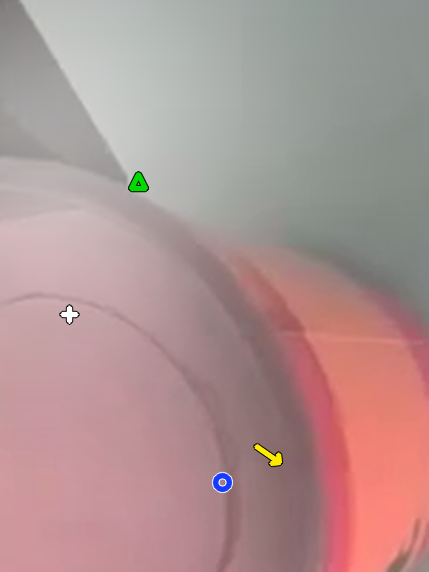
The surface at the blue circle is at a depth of 84 mm.
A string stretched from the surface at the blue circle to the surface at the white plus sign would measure 22 mm.
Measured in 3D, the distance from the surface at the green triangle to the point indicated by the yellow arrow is 110 mm.
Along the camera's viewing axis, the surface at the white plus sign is 91 mm out.
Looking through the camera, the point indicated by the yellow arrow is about 80 mm away.
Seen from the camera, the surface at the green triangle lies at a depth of 182 mm.
